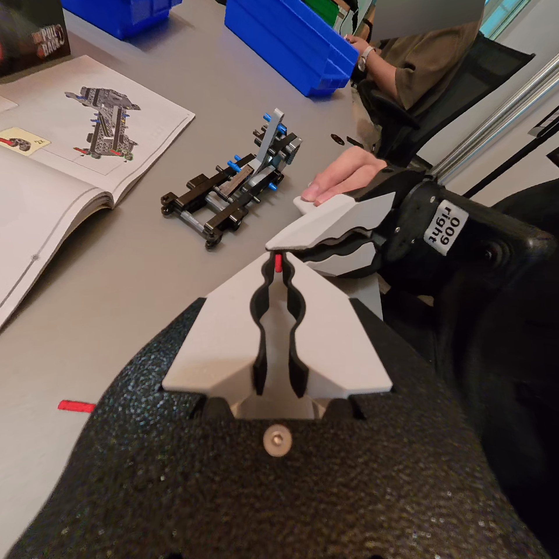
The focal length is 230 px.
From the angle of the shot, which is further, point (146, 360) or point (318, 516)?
point (146, 360)

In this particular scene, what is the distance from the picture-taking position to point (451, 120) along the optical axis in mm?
965

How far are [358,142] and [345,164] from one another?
467 mm

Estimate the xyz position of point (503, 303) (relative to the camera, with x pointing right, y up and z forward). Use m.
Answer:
(0.210, -0.023, 0.221)

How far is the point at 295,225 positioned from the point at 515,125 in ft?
12.978

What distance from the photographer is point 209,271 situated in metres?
0.203

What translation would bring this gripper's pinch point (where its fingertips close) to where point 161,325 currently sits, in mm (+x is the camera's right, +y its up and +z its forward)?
(-83, -47, 11)

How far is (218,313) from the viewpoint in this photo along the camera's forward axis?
0.089 meters

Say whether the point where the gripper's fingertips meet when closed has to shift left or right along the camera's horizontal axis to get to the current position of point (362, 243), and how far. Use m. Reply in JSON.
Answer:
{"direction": "right", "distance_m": 0.065}

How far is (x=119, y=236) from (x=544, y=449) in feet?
1.149

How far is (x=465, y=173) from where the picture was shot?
9.632 ft

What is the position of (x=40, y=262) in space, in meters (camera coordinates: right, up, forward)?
(-0.141, 0.010, 0.139)

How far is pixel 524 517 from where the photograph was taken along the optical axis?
6.66 inches

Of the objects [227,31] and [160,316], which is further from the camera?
[227,31]

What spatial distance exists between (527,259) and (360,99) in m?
1.190

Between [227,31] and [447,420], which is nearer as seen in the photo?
[447,420]

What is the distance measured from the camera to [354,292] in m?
0.274

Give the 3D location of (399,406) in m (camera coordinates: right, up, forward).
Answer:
(0.031, -0.033, 0.060)

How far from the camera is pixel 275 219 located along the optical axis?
27.6 centimetres

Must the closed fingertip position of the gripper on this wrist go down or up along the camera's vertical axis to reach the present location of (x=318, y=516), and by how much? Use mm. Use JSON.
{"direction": "down", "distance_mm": 55}

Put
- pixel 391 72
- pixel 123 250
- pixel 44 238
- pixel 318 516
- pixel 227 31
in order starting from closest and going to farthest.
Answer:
pixel 318 516 → pixel 44 238 → pixel 123 250 → pixel 227 31 → pixel 391 72

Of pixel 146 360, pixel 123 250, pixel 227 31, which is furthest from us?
pixel 227 31

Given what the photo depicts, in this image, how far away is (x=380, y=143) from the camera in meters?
1.061

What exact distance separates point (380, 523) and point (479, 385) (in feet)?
0.770

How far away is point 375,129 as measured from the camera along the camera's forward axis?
41.67 inches

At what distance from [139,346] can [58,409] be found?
46 millimetres

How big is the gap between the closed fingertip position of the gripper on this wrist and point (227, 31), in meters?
0.691
